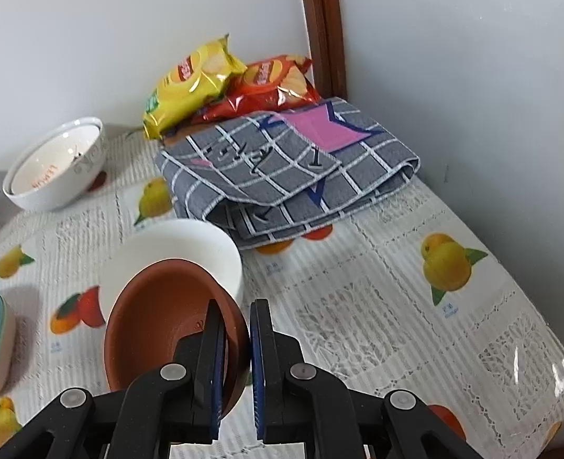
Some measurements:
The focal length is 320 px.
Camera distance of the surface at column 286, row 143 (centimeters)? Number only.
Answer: 37.5
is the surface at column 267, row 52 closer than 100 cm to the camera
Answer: Yes
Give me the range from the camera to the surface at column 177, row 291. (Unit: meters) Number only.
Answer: 0.116
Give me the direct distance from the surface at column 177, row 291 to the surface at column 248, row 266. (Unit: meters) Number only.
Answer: 0.195
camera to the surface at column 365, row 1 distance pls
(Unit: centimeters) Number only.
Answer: 42.9
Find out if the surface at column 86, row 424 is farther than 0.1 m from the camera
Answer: No
